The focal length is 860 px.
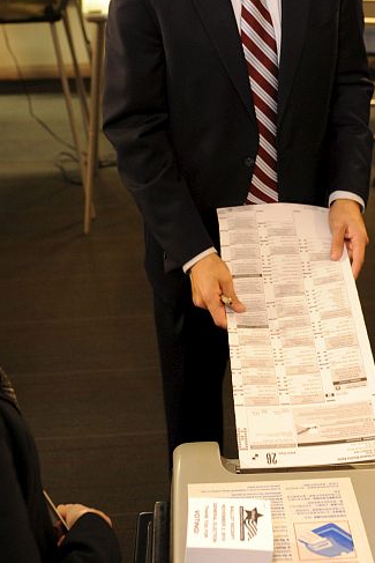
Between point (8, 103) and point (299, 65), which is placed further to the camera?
point (8, 103)

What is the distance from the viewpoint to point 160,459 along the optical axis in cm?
234

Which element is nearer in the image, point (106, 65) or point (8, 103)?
point (106, 65)

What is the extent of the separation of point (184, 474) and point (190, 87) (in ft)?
2.28

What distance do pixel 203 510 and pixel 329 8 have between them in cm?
93

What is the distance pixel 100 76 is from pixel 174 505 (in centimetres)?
277

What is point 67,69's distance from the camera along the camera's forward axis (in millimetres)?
5392

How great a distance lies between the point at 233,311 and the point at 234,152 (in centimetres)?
37

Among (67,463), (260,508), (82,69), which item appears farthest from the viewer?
(82,69)

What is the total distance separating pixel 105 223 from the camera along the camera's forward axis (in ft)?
12.1

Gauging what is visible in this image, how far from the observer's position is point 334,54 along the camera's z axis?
1537 millimetres

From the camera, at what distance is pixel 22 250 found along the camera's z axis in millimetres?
3497

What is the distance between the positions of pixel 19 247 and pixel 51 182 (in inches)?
27.1

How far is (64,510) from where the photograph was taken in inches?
41.8

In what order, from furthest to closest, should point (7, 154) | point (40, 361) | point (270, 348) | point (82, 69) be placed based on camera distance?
point (82, 69) → point (7, 154) → point (40, 361) → point (270, 348)

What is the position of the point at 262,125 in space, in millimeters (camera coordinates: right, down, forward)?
(135, -282, 1539)

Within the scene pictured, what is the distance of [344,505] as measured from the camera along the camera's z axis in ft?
3.41

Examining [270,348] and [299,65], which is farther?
[299,65]

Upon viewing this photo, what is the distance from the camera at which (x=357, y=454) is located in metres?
1.11

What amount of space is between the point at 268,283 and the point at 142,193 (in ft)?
1.06

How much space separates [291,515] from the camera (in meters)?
1.03

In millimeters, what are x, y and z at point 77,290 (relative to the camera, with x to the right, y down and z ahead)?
(-400, 32, 3184)

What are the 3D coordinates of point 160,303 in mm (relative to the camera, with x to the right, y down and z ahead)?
(-53, 44, 1753)
